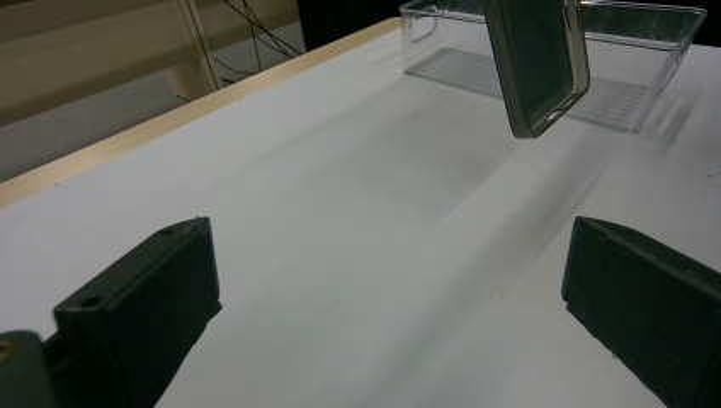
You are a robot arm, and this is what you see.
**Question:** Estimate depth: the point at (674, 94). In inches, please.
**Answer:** About 14.7 inches.

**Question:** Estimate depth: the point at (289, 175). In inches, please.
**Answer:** About 12.4 inches.

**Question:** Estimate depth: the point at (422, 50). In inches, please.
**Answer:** About 17.0 inches.

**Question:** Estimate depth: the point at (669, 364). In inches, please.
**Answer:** About 2.7 inches.

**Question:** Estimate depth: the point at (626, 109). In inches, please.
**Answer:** About 13.1 inches.

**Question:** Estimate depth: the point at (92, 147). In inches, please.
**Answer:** About 16.4 inches.

